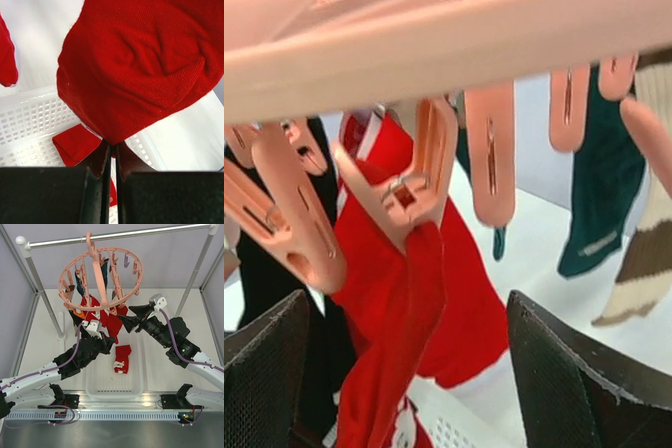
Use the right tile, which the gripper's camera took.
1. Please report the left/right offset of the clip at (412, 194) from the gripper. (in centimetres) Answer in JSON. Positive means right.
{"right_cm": 0.2}
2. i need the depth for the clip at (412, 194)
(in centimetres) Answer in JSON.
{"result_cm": 15.1}
